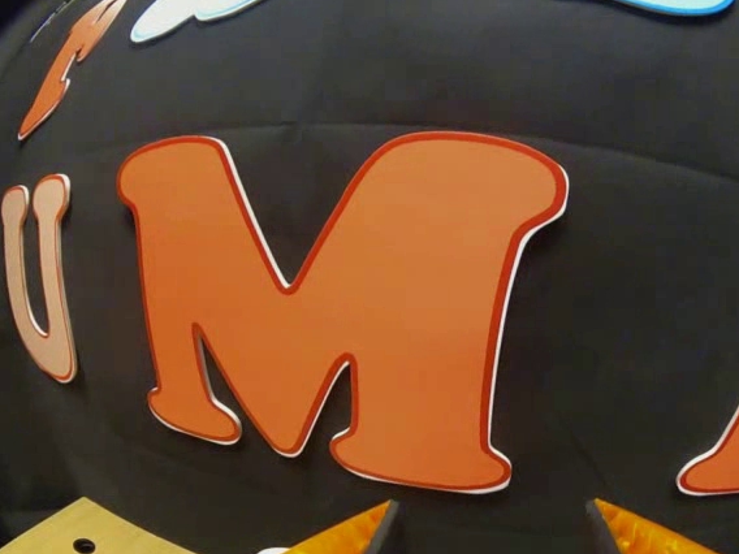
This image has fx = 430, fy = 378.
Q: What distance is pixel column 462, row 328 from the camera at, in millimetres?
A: I'd say 247 mm.
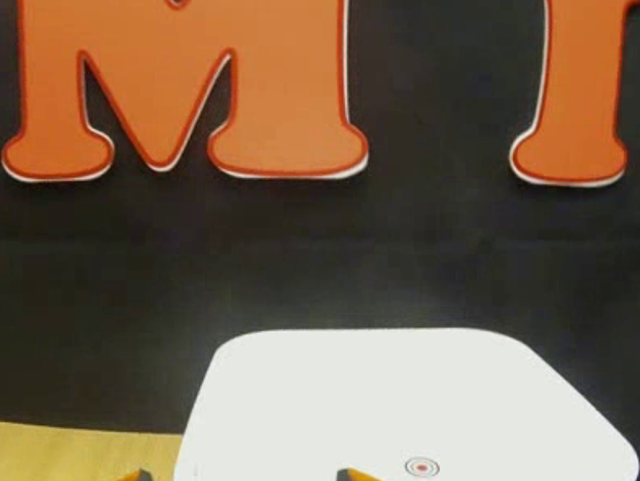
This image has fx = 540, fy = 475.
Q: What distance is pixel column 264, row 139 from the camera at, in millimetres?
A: I'd say 449 mm.
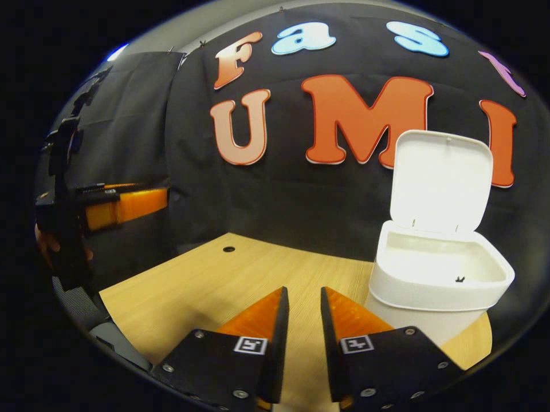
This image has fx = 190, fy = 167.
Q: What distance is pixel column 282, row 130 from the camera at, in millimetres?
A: I'd say 516 mm.
